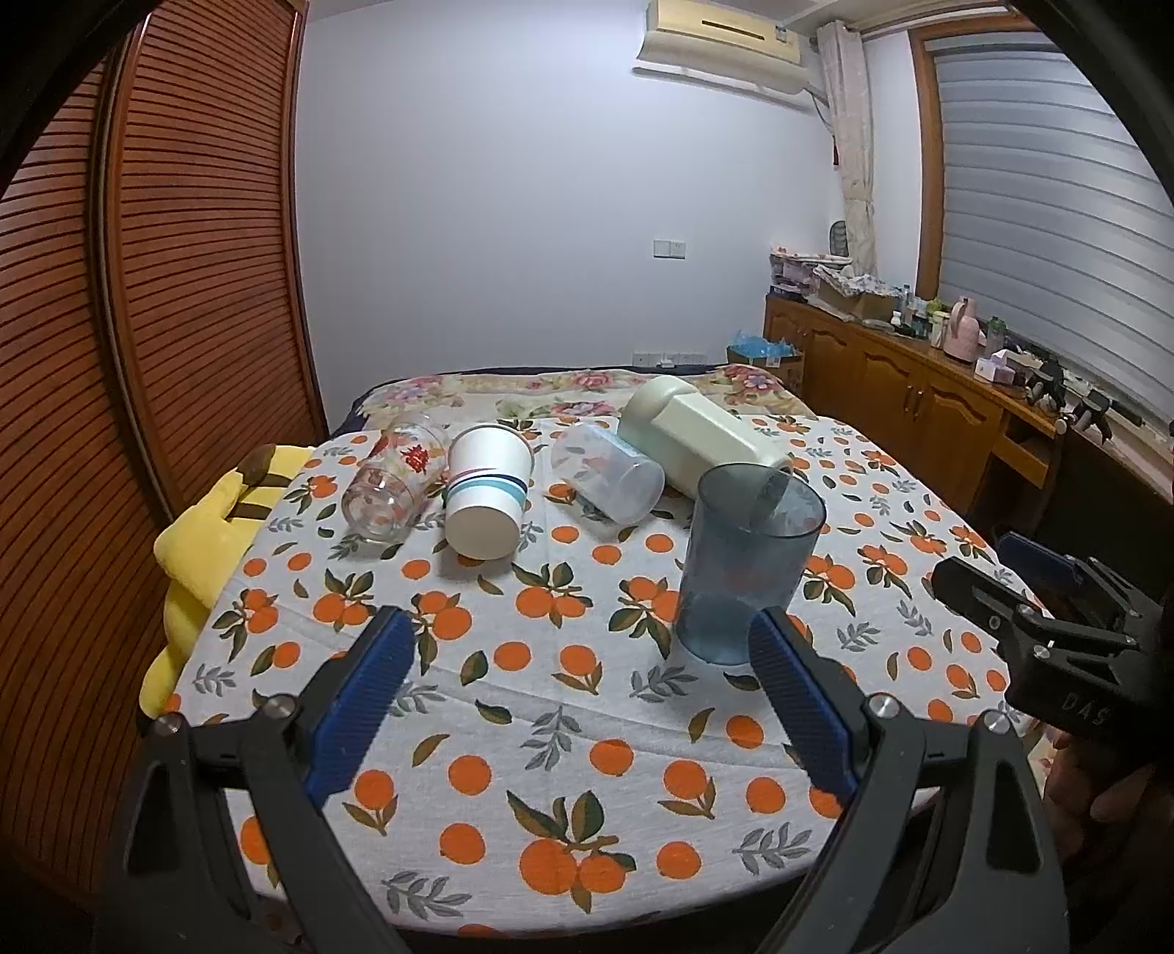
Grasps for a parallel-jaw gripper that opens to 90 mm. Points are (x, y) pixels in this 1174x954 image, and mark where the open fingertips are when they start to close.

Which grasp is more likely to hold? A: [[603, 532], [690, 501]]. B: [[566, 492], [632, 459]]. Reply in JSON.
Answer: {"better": "B", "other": "misses"}

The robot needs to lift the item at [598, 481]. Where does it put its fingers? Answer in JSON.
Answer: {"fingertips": [[587, 505], [667, 478]]}

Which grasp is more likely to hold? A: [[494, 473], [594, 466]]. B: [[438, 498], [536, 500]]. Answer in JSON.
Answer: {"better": "B", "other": "finger_hits_object"}

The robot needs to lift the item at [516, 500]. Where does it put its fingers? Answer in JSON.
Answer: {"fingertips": [[435, 495], [542, 490]]}

